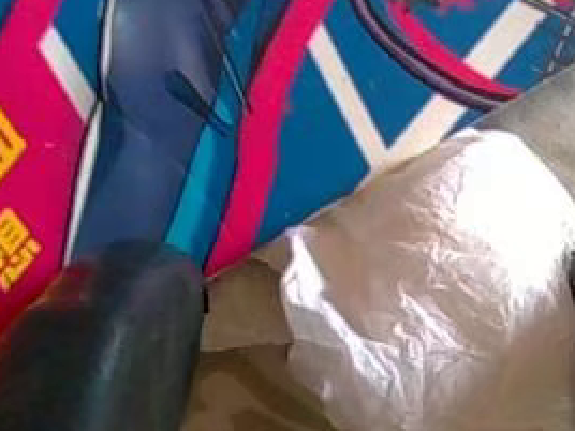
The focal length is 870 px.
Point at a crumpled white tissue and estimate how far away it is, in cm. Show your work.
Position in the image: (430, 335)
Edges: (284, 313), (573, 313)
Size in the image = 573 - 284 = 289 px
Physical size ≈ 3.3 cm
Distance = focal length × physical size / size in the image = 870 × 3.3 / 289 = 9.9 cm
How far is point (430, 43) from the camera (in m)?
0.102
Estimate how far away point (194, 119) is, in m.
0.100
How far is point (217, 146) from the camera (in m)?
0.101
